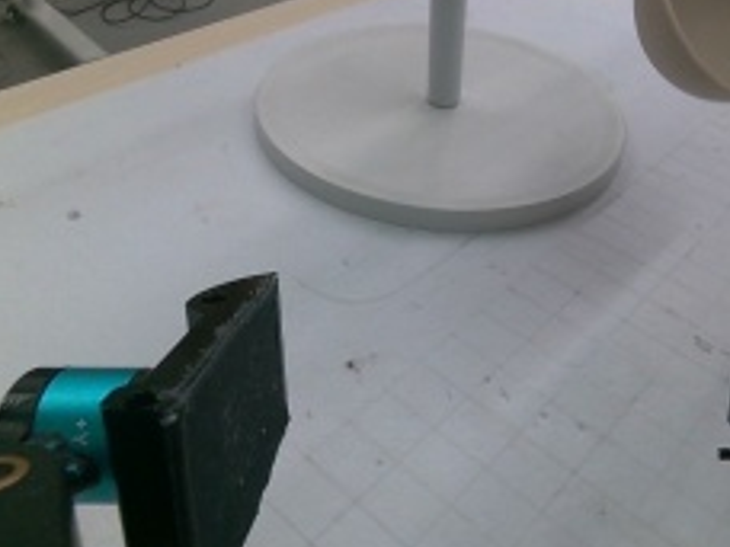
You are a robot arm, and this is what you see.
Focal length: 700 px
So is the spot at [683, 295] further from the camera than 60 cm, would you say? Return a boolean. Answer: false
